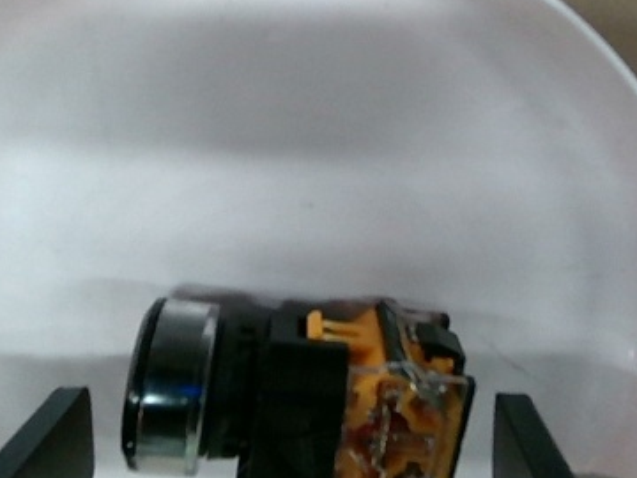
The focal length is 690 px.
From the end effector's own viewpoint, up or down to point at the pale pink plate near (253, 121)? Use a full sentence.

From the wrist cam's viewpoint, getting the tool on the pale pink plate near (253, 121) means going up.

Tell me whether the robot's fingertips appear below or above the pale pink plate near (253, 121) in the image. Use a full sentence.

The robot's fingertips appear below the pale pink plate near (253, 121) in the image.

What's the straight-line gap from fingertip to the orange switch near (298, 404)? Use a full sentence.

From the fingertips, the distance to the orange switch near (298, 404) comes to 3.3 cm.

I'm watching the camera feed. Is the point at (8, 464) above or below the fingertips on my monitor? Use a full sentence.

The point at (8, 464) appears below the fingertips in the frame.

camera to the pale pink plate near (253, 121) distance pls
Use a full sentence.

In camera coordinates, the pale pink plate near (253, 121) has a depth of 14.5 cm.

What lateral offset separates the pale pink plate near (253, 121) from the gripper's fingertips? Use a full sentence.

I need to move sideways to line up with the pale pink plate near (253, 121), and the move is 0.8 cm left.

